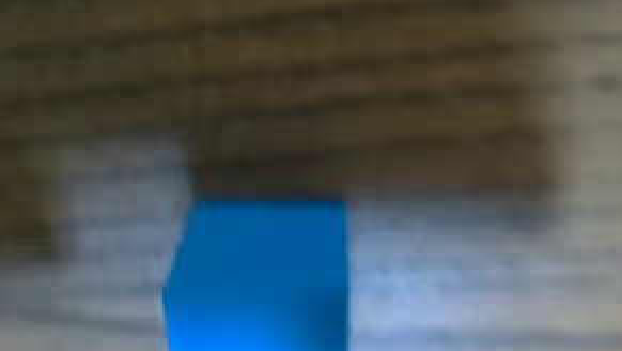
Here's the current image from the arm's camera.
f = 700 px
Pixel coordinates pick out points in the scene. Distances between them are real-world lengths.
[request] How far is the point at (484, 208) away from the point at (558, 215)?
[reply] 1.3 cm
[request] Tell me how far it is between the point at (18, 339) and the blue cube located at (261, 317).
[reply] 5.8 cm
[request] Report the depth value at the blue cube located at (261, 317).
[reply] 10.0 cm
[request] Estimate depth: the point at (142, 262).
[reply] 12.5 cm
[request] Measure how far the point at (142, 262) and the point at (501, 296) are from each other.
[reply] 6.5 cm
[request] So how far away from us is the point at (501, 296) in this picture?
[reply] 12.7 cm
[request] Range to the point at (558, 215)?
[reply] 12.0 cm
